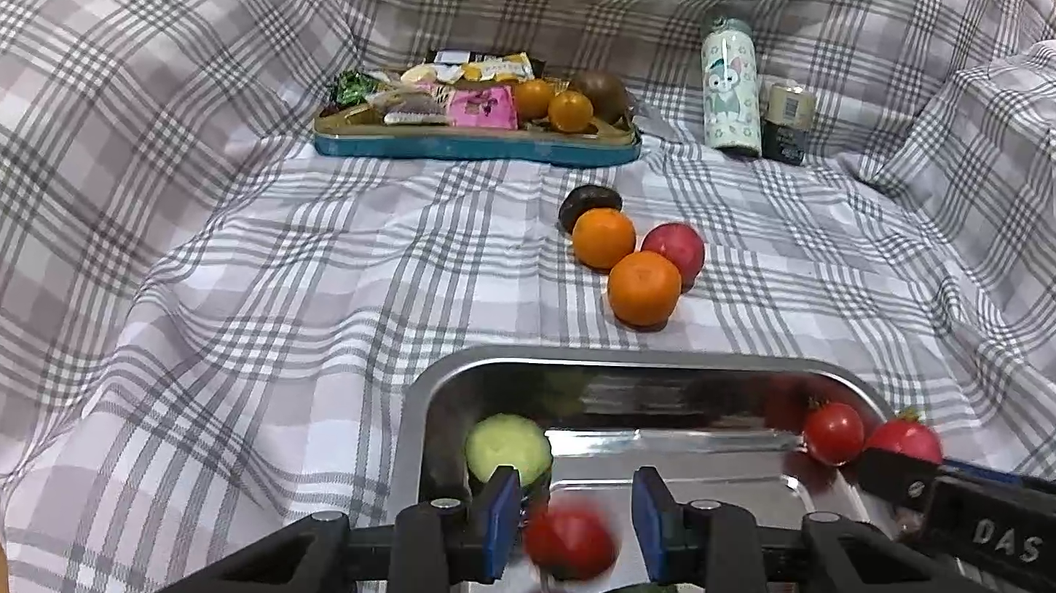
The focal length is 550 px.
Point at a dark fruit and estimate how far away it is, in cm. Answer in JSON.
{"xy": [590, 204], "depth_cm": 34.9}
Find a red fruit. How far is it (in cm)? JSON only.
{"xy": [674, 246], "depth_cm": 32.2}
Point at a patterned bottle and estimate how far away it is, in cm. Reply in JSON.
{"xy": [733, 86], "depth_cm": 52.8}
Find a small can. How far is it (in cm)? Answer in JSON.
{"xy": [786, 121], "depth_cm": 54.8}
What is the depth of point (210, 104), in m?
0.333
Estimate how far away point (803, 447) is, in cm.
28.0
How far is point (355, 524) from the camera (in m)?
0.191
